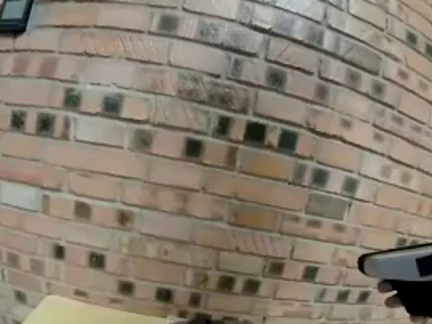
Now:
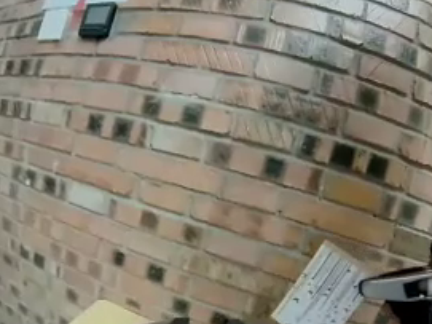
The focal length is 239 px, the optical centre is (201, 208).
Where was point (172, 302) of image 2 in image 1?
[117, 285]
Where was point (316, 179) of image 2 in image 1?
[232, 156]
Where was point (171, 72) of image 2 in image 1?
[89, 64]
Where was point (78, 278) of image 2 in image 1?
[23, 278]
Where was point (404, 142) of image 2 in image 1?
[311, 117]
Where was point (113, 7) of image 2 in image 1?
[30, 0]
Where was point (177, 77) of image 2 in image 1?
[95, 68]
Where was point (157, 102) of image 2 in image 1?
[77, 95]
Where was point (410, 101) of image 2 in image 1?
[316, 78]
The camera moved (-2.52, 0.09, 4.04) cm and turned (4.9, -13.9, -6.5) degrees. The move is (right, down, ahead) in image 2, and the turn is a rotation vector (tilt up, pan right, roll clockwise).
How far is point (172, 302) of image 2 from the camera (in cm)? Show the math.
Same point in image 1: (117, 285)
Lens distortion: too large to triangulate
Depth by eye ≈ 54.7 cm
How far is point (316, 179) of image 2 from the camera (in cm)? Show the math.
Same point in image 1: (232, 156)
Lens distortion: too large to triangulate
Depth by eye ≈ 43.0 cm
